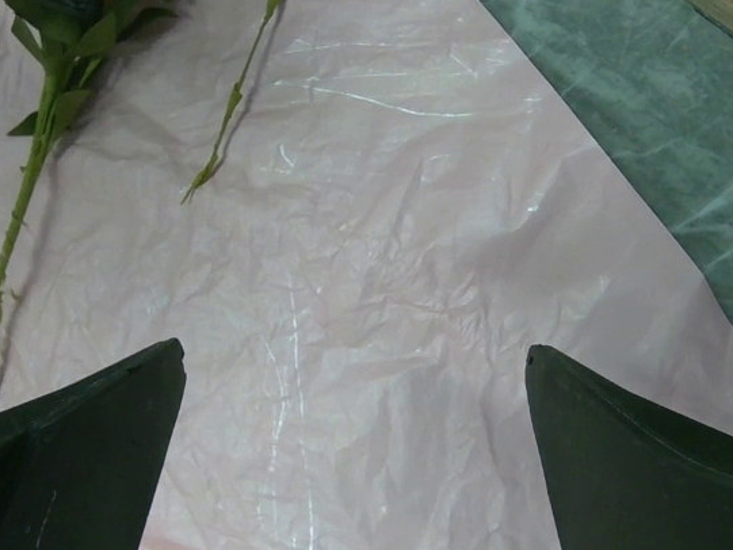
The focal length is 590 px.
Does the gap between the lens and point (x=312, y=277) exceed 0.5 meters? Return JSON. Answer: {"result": false}
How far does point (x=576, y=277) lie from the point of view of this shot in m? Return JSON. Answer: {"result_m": 0.25}
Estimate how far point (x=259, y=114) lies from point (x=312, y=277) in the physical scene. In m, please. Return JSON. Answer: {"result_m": 0.09}
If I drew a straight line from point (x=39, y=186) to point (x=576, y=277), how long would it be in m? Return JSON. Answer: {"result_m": 0.30}
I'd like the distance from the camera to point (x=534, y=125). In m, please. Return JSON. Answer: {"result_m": 0.25}
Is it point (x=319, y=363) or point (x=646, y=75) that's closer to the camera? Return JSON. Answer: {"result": "point (x=646, y=75)"}
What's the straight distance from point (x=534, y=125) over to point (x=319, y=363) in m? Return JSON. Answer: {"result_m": 0.15}
